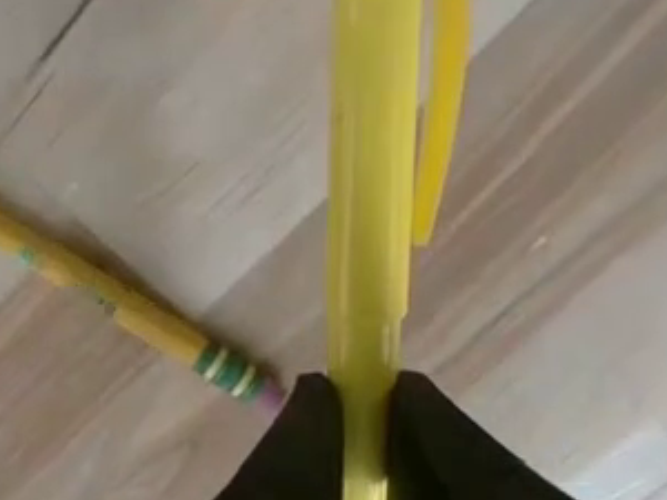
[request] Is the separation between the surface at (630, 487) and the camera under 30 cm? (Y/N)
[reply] Y
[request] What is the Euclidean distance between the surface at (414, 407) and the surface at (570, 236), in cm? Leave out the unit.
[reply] 7.5
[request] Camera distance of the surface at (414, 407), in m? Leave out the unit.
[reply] 0.089
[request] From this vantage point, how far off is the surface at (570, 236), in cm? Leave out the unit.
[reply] 14.9
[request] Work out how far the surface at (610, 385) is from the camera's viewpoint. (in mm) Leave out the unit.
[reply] 160
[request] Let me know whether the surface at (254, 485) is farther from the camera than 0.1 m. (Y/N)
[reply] N
